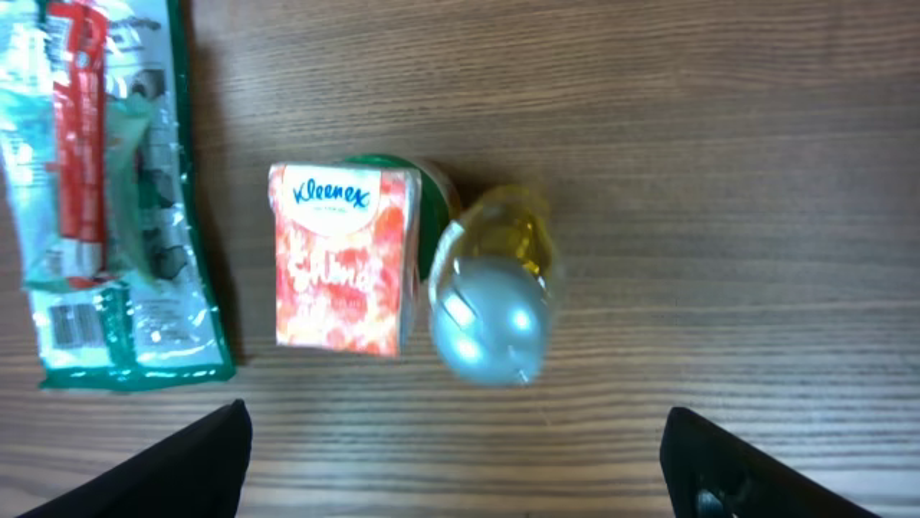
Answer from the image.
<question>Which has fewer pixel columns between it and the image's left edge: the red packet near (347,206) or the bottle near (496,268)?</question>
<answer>the red packet</answer>
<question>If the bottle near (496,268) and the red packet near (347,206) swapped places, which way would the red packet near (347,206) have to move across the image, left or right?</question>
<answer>right</answer>
